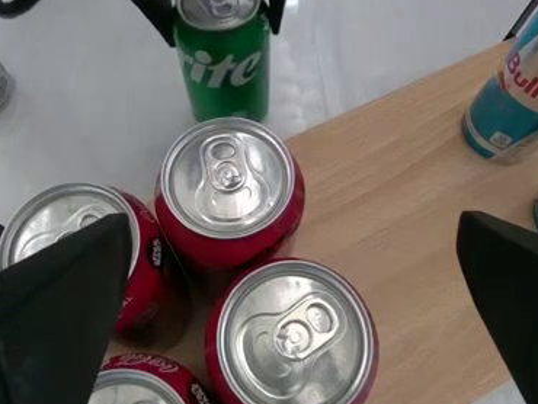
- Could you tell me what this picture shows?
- It shows several drink cans, most of them red, on and around a light wooden surface, with dark gripper parts at the edges.
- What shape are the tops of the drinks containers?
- Round, like flat discs
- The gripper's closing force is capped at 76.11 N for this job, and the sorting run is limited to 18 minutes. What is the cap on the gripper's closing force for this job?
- The gripper's closing force is capped at 76.11 N.
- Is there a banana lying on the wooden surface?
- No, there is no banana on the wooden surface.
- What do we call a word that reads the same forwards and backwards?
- A word that reads the same in both directions is called a palindrome.
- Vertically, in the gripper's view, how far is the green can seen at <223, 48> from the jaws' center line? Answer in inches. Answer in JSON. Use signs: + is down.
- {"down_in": -0.8}
